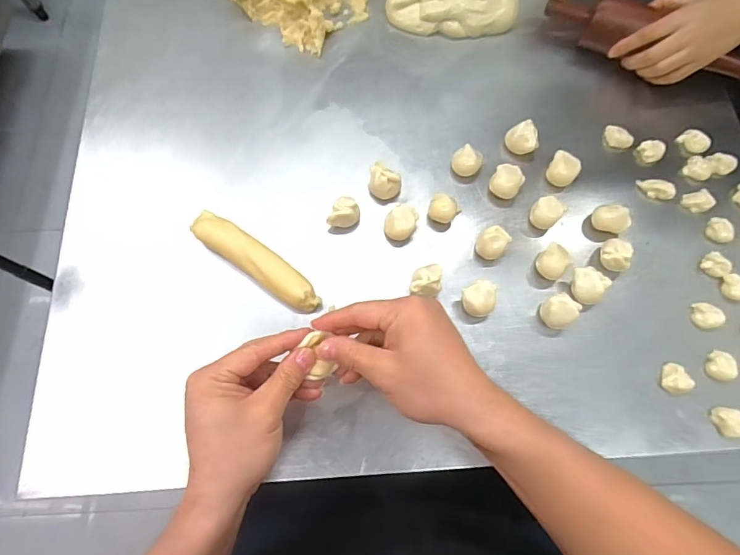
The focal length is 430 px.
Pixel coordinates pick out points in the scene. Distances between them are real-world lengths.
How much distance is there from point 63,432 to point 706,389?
634 millimetres

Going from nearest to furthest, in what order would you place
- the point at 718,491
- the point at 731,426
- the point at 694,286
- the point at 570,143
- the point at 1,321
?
the point at 731,426 < the point at 694,286 < the point at 570,143 < the point at 1,321 < the point at 718,491

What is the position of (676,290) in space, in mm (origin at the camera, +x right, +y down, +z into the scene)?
(332, 14, 472)

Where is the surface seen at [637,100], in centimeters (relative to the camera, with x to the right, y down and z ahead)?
(35.3, -23.3, 57.4)

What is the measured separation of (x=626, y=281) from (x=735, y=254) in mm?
127

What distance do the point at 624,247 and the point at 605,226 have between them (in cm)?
3.8

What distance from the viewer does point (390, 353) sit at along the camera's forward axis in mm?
316

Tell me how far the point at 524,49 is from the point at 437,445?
0.499 meters

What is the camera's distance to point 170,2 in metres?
0.588

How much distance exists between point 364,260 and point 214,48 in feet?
1.165

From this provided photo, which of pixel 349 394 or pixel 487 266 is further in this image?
pixel 487 266

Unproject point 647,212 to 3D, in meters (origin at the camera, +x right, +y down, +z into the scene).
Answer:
(0.317, -0.075, 0.499)

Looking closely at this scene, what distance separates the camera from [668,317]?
1.520 feet

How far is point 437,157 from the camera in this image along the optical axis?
1.691 ft

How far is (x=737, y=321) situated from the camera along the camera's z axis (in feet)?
1.509

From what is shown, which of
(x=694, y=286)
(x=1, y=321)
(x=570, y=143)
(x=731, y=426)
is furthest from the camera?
(x=1, y=321)

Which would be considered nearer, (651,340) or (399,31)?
(651,340)

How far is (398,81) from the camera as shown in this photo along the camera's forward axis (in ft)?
1.808

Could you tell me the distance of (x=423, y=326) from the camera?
303 millimetres

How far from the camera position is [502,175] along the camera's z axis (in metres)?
0.480

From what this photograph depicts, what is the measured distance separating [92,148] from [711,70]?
74.8 cm

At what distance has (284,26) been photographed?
560 millimetres

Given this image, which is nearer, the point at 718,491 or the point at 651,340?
the point at 651,340
